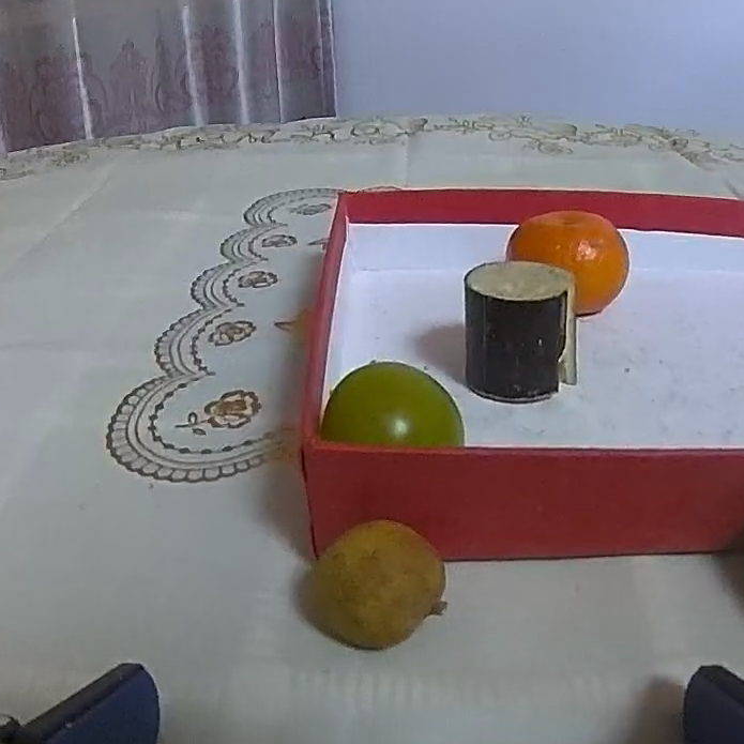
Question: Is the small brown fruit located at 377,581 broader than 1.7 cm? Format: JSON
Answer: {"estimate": true}

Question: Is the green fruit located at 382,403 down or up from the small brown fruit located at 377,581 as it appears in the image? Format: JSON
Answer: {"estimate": "up"}

